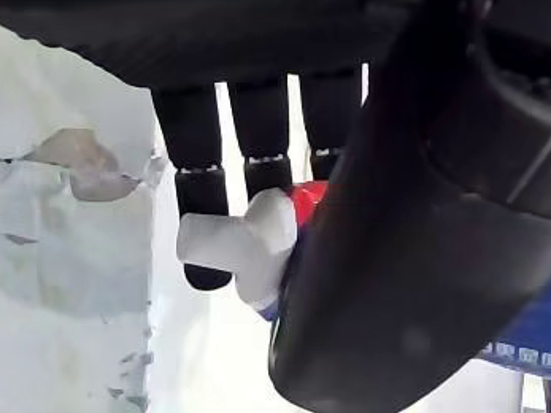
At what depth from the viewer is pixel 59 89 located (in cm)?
20.3

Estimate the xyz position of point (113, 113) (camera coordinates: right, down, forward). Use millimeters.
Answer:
(-65, -37, 200)

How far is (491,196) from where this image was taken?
4.8cm

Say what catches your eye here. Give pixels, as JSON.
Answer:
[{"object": "white cap", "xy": [231, 243]}]

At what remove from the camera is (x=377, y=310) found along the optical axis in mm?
64

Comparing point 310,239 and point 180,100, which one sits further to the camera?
point 180,100

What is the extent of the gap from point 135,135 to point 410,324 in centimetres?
16.1

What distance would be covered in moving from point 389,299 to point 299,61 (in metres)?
0.04

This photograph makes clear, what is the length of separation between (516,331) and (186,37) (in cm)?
8.3

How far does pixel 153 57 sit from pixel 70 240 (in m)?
0.15

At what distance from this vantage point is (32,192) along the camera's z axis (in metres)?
0.20

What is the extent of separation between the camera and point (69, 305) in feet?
0.66

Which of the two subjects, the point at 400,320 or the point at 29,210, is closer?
the point at 400,320

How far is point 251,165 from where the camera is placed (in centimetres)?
14.0

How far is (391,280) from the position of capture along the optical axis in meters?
0.06

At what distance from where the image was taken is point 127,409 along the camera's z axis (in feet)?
0.65

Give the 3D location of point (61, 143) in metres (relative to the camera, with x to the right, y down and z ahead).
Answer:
(-0.087, -0.025, 0.203)

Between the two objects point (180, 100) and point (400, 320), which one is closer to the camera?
point (400, 320)
